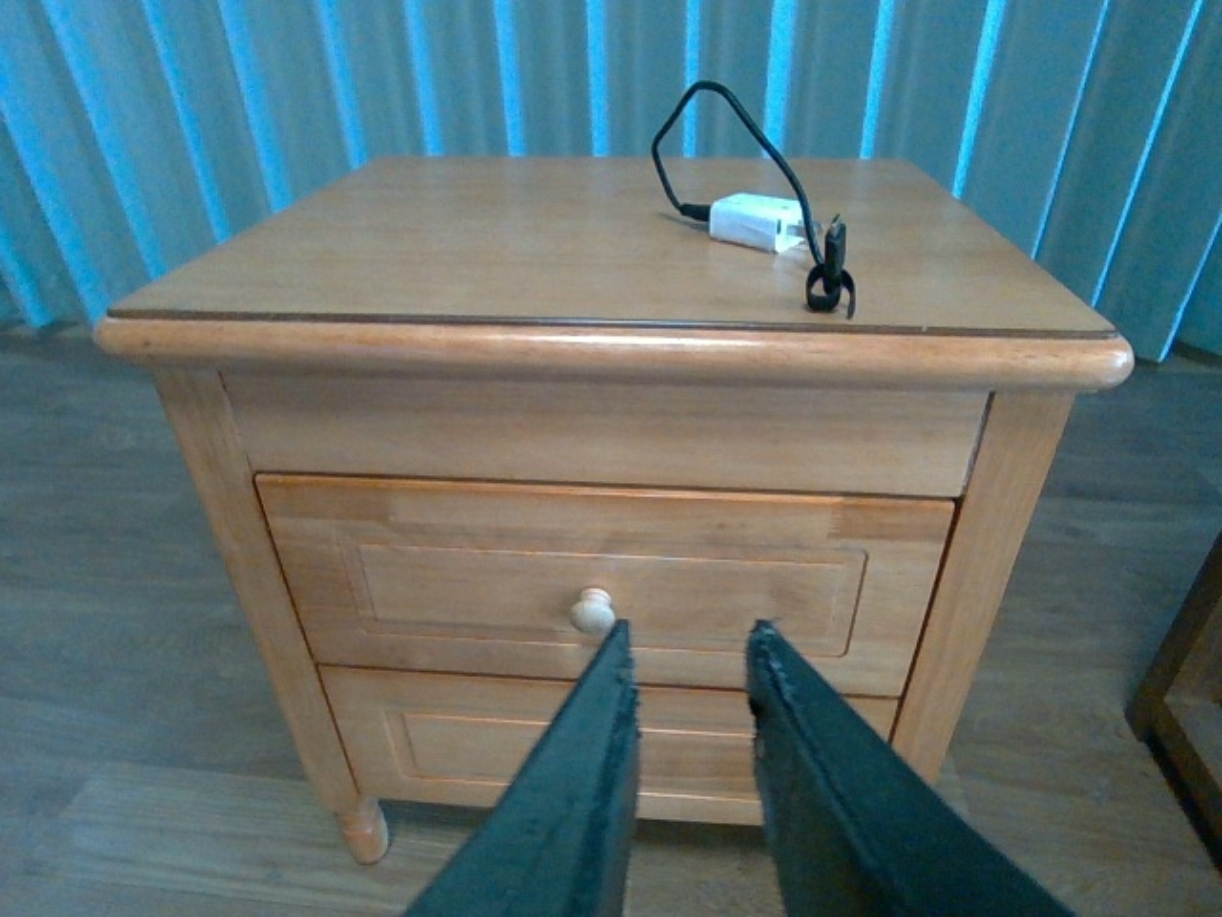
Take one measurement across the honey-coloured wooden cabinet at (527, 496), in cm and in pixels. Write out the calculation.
Real span: about 44.6 cm
Opposite edges: (213, 528), (1059, 442)
Apparent span = sqrt((1059 - 213)^2 + (528 - 442)^2) = 850 px
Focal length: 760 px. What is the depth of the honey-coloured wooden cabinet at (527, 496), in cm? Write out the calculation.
Depth = focal length * real span / apparent span = 760 * 44.6 / 850 = 39.9 cm
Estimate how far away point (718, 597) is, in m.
0.425
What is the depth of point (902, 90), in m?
1.222
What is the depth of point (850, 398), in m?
0.352
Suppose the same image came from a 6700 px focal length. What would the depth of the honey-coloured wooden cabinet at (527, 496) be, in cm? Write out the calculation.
Depth = focal length * real span / apparent span = 6700 * 44.6 / 850 = 351.6 cm
